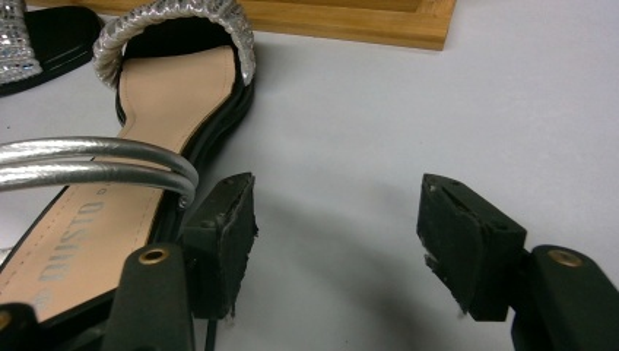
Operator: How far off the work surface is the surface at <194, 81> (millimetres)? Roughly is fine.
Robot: 17
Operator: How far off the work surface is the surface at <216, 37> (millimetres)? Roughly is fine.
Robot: 18
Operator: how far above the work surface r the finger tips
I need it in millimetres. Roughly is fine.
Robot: 30
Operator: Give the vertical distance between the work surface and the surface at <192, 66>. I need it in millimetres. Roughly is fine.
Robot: 15
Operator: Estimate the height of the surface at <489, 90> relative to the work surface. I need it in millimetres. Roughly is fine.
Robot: 0
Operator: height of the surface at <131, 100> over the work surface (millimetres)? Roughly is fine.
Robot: 16
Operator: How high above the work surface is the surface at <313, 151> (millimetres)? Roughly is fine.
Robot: 0
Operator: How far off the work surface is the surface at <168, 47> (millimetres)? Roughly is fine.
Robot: 16
